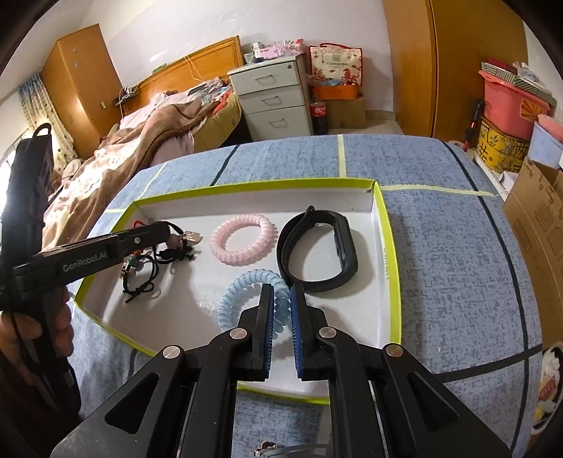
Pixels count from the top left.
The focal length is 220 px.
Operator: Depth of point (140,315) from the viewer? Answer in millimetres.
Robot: 153 mm
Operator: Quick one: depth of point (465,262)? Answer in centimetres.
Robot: 11.9 cm
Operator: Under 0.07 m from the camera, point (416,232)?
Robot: no
